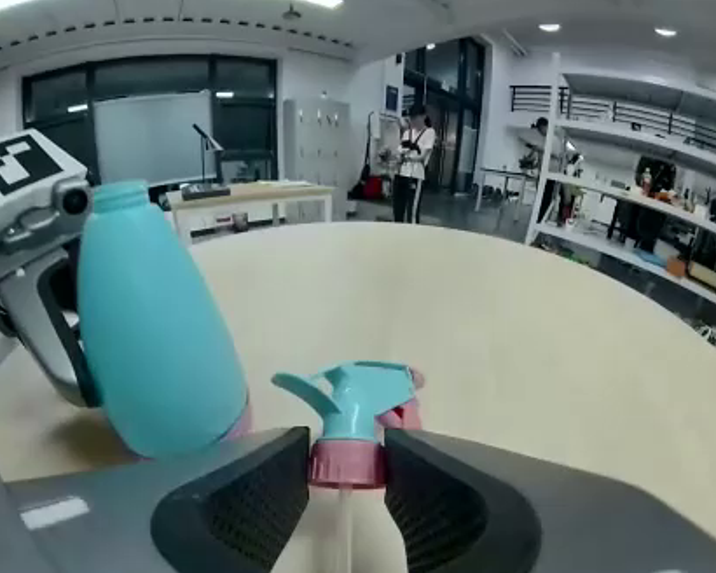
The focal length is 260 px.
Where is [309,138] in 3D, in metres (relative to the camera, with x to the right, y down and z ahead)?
(-0.635, -2.006, 3.280)

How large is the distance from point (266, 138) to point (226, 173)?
2.658 feet

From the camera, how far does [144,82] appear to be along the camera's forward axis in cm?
228.4

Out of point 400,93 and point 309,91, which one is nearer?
point 309,91

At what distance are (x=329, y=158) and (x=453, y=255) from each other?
360.1 centimetres

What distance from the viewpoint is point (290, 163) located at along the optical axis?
345.2cm

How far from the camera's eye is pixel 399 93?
4.25m

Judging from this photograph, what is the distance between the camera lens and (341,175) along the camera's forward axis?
12.581 ft

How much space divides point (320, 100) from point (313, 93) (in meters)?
0.52

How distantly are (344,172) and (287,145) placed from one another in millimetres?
940

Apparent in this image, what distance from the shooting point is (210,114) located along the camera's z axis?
9.776 ft

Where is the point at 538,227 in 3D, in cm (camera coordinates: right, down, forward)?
(144.2, -47.2, 186.6)

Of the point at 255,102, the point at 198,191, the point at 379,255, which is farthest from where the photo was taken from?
the point at 255,102

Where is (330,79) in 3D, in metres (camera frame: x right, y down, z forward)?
(-0.387, -3.198, 3.468)

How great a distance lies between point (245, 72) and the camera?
2.98m

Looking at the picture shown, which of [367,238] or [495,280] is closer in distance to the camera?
[495,280]

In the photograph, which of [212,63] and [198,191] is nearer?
[198,191]

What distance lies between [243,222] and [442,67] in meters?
5.22

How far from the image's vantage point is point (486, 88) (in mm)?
5211

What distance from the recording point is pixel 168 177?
2.99 m

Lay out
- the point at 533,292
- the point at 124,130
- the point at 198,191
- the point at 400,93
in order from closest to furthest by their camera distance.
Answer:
the point at 533,292
the point at 198,191
the point at 124,130
the point at 400,93

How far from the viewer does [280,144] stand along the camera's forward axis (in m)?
3.56

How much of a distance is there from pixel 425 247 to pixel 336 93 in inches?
168.80
